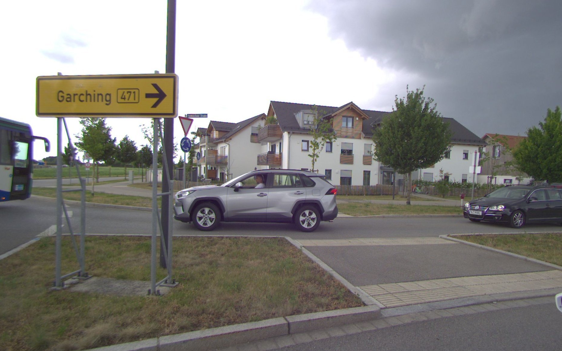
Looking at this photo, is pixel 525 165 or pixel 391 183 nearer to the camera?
pixel 525 165

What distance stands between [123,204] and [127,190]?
10.3 metres

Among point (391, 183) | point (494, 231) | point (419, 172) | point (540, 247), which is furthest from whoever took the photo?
point (419, 172)

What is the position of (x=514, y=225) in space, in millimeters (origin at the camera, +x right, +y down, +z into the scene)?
(7893, 1640, 9952)

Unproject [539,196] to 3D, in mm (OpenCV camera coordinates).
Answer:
(9500, 747, 10795)

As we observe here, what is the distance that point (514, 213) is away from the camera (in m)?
10.2

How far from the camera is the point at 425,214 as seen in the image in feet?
41.3

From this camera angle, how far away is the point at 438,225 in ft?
31.5

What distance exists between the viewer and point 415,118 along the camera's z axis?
16796 mm

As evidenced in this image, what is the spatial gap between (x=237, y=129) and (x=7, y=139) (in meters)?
38.5

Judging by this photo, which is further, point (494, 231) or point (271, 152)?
point (271, 152)

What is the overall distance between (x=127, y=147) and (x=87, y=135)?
30077 millimetres

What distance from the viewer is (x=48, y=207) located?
10.4 metres

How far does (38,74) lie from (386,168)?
3401cm

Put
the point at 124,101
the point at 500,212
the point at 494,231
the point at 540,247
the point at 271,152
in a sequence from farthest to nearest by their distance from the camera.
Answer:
1. the point at 271,152
2. the point at 500,212
3. the point at 494,231
4. the point at 540,247
5. the point at 124,101

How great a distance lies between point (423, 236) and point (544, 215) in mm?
6460

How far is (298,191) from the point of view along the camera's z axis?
8.06 m

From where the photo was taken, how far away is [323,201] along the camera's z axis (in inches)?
321

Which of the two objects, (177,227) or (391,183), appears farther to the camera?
(391,183)

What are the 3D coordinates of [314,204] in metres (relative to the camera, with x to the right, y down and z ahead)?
(0.92, 0.76, 8.05)

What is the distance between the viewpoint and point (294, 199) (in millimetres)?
7959

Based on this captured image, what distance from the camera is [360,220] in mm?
10273

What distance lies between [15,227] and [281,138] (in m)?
26.9
